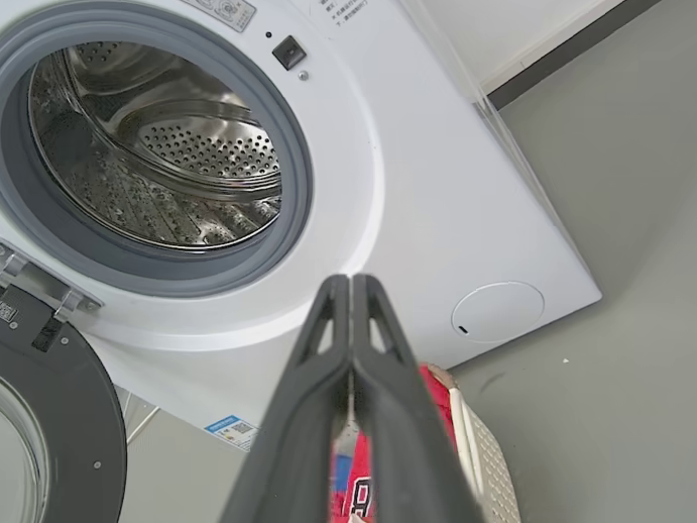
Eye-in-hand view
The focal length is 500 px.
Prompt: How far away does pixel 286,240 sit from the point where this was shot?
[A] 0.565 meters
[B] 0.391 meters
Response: [A]

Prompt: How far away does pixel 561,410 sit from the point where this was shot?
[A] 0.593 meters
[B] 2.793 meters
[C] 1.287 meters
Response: [A]

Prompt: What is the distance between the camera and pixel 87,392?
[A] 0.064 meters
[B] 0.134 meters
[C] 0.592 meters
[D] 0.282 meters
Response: [C]

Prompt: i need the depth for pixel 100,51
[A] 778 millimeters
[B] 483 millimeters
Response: [A]

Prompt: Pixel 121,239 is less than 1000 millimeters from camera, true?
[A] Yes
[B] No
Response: [A]

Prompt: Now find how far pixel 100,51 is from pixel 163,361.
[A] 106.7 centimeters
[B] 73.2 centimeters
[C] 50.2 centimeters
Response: [C]

